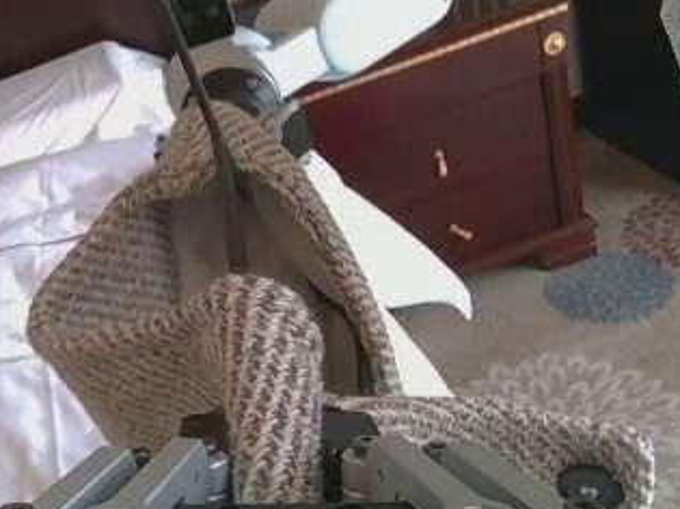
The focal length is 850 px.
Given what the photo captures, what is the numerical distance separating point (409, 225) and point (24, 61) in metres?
0.93

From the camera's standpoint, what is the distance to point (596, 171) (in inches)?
86.08

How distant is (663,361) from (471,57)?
0.65m

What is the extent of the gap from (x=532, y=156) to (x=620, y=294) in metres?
0.33

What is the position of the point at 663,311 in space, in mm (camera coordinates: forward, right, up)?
(1719, 611, -108)

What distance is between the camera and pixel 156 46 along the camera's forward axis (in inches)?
75.76

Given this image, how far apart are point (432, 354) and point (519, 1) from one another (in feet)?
2.32

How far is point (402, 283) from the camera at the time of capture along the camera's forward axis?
1.04 meters

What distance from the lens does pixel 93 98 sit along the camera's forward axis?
1550 mm

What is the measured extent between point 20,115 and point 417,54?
2.497ft

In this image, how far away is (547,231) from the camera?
1.87 meters

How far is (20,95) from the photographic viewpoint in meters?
1.64

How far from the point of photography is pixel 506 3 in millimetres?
1655

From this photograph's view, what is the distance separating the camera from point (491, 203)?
179.8 cm

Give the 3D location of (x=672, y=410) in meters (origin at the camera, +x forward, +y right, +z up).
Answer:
(1.510, 0.549, -0.261)

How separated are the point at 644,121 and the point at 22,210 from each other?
1.51 metres

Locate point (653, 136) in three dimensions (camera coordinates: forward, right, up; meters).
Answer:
(2.088, 0.722, 0.277)

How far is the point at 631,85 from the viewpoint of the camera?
6.893 feet
